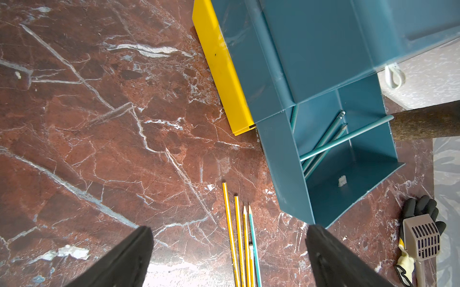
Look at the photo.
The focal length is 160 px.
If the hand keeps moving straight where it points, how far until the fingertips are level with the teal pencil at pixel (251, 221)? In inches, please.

5.2 inches.

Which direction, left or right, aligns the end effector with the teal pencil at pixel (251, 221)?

Right.

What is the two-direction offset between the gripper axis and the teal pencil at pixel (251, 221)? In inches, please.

Right 1.6 inches, then down 6.2 inches.

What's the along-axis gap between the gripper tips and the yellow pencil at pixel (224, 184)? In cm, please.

15.3 centimetres.

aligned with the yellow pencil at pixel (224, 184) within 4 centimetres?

Nope.

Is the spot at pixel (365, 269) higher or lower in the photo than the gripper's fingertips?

Lower.

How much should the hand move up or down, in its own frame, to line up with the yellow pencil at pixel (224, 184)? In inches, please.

Down 3.8 inches.

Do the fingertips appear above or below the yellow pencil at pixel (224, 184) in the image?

Below.

